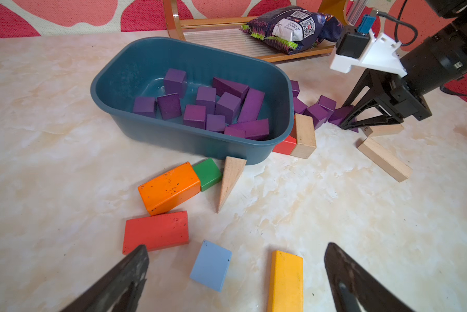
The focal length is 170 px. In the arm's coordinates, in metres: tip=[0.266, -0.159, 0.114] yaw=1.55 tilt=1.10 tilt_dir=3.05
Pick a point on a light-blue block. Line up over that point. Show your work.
Light-blue block: at (208, 273)
Going straight down, the gripper lands at: (223, 264)
Offset right in the picture: about -0.012 m
Offset up in the picture: about -0.006 m
Picture right, in the arm's axes = (cos(yaw), sin(yaw)) = (cos(1.55), sin(1.55)) = (0.021, 1.000)
Picture up, in the arm's axes = (-sin(yaw), cos(yaw)) = (-1.000, 0.021)
Move = offset right * picture right + offset up * picture up = -0.012 * (0.021, 1.000) + (-0.006) * (-1.000, 0.021) = (0.006, -0.012) m
New position = tip + move = (0.266, -0.159) + (0.006, -0.012) = (0.272, -0.171) m
Distance to move = sqrt(0.006^2 + (-0.012)^2) = 0.013 m
Already lined up (within 0.02 m)? 0.013 < 0.02, so yes
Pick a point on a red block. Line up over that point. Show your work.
Red block: at (160, 231)
Going straight down, the gripper lands at: (223, 264)
Offset right in the picture: about -0.063 m
Offset up in the picture: about 0.028 m
Picture right, in the arm's axes = (cos(yaw), sin(yaw)) = (cos(1.55), sin(1.55)) = (0.021, 1.000)
Picture up, in the arm's axes = (-sin(yaw), cos(yaw)) = (-1.000, 0.021)
Move = offset right * picture right + offset up * picture up = -0.063 * (0.021, 1.000) + 0.028 * (-1.000, 0.021) = (-0.029, -0.062) m
New position = tip + move = (0.266, -0.159) + (-0.029, -0.062) = (0.237, -0.221) m
Distance to move = sqrt((-0.029)^2 + (-0.062)^2) = 0.068 m
Already lined up (within 0.02 m)? 0.068 >= 0.02, so no
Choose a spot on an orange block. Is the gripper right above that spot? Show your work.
Orange block: at (170, 189)
Going straight down, the gripper lands at: (223, 264)
Offset right in the picture: about -0.058 m
Offset up in the picture: about 0.064 m
Picture right, in the arm's axes = (cos(yaw), sin(yaw)) = (cos(1.55), sin(1.55)) = (0.021, 1.000)
Picture up, in the arm's axes = (-sin(yaw), cos(yaw)) = (-1.000, 0.021)
Move = offset right * picture right + offset up * picture up = -0.058 * (0.021, 1.000) + 0.064 * (-1.000, 0.021) = (-0.065, -0.057) m
New position = tip + move = (0.266, -0.159) + (-0.065, -0.057) = (0.201, -0.216) m
Distance to move = sqrt((-0.065)^2 + (-0.057)^2) = 0.086 m
Lined up (within 0.02 m)? 0.086 >= 0.02, so no
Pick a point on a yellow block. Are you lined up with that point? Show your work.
Yellow block: at (286, 269)
Going straight down, the gripper lands at: (223, 264)
Offset right in the picture: about 0.065 m
Offset up in the picture: about -0.003 m
Picture right, in the arm's axes = (cos(yaw), sin(yaw)) = (cos(1.55), sin(1.55)) = (0.021, 1.000)
Picture up, in the arm's axes = (-sin(yaw), cos(yaw)) = (-1.000, 0.021)
Move = offset right * picture right + offset up * picture up = 0.065 * (0.021, 1.000) + (-0.003) * (-1.000, 0.021) = (0.004, 0.065) m
New position = tip + move = (0.266, -0.159) + (0.004, 0.065) = (0.270, -0.094) m
Distance to move = sqrt(0.004^2 + 0.065^2) = 0.065 m
Lined up (within 0.02 m)? 0.065 >= 0.02, so no
